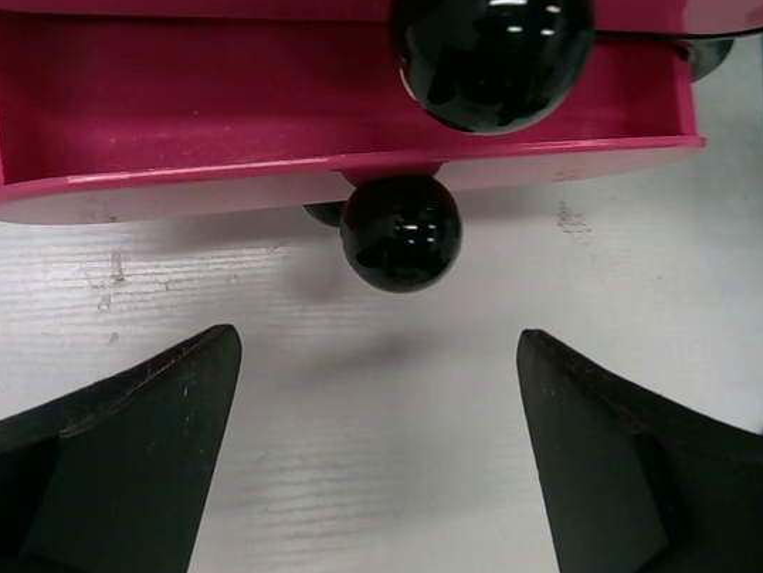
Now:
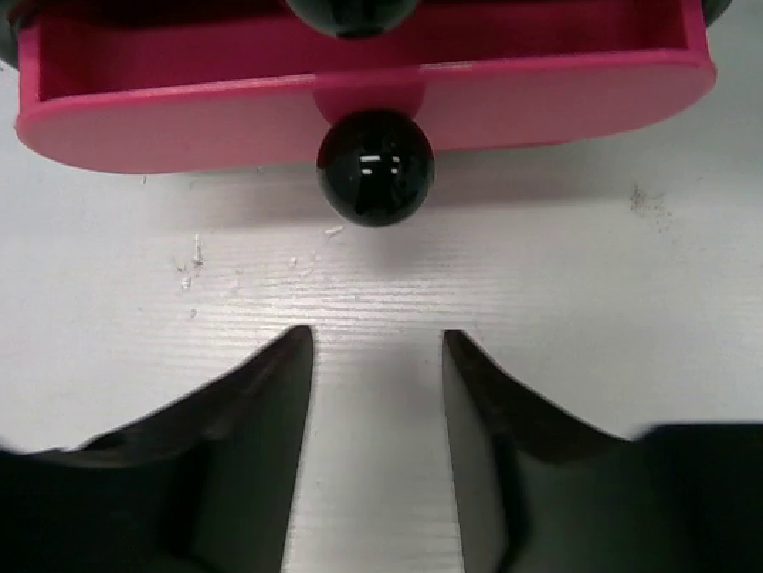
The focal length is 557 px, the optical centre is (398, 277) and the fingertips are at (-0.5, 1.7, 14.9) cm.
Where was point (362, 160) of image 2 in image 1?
[403, 229]
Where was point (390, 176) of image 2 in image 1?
[427, 244]
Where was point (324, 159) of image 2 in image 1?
[353, 221]
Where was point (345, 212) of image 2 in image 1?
[367, 271]
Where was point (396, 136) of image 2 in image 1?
[430, 204]
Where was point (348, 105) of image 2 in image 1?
[373, 173]
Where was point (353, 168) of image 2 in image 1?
[388, 233]
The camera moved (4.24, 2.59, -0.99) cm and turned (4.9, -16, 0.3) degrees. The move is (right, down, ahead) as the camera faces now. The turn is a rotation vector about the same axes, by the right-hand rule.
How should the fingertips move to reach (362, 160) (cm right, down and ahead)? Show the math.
Same point in image 1: (403, 229)
Lens distortion: small
With the camera's turn undone = (403, 229) rotated by (-4.9, 16, -0.3) degrees = (563, 276)
Disparity in x = 563 - 362 = 201 px
Pixels from centre = 563 - 398 = 165 px
Depth = (focal length * move right - pixels from centre * move ahead) / disparity = (557 * 4.24 - 165 * (-0.99)) / 201 = (2361.68 - (-163.35)) / 201 = 2525.03 / 201 = 12.6 cm
Right of the camera = (x - centre x) * depth / focal length = (362 - 398) * 12.6 / 557 = -0.8 cm
Down from the camera = (y - centre y) * depth / focal length = (160 - 277) * 12.6 / 557 = -2.6 cm
From the fingertips = (right, down, depth) - fingertips = (-0.8, -2.6, 12.6) - (-0.5, 1.7, 14.9) = (-0.3, -4.3, -2.3) cm
If I closed now, would that point be between the fingertips? no
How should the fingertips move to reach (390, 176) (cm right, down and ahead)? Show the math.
Same point in image 1: (427, 244)
Lens distortion: small
With the camera's turn undone = (427, 244) rotated by (-4.9, 16, -0.3) degrees = (589, 291)
Disparity in x = 589 - 390 = 199 px
Pixels from centre = 589 - 398 = 191 px
Depth = (focal length * move right - pixels from centre * move ahead) / disparity = (557 * 4.24 - 191 * (-0.99)) / 199 = (2361.68 - (-189.09)) / 199 = 2550.77 / 199 = 12.8 cm
Right of the camera = (x - centre x) * depth / focal length = (390 - 398) * 12.8 / 557 = -0.2 cm
Down from the camera = (y - centre y) * depth / focal length = (176 - 277) * 12.8 / 557 = -2.3 cm
From the fingertips = (right, down, depth) - fingertips = (-0.2, -2.3, 12.8) - (-0.5, 1.7, 14.9) = (0.3, -4.0, -2.1) cm
If I closed now, would that point be between the fingertips? no
